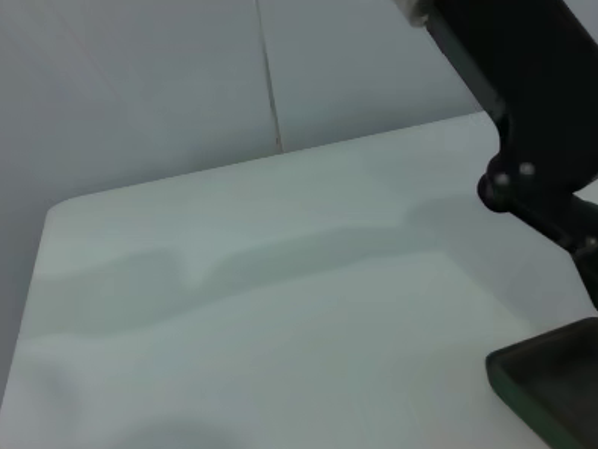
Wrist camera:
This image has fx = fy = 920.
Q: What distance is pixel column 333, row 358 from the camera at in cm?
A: 50.3 centimeters
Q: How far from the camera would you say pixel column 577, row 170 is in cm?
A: 38.0 centimeters
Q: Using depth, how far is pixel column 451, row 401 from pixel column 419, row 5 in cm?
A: 19.1 centimeters
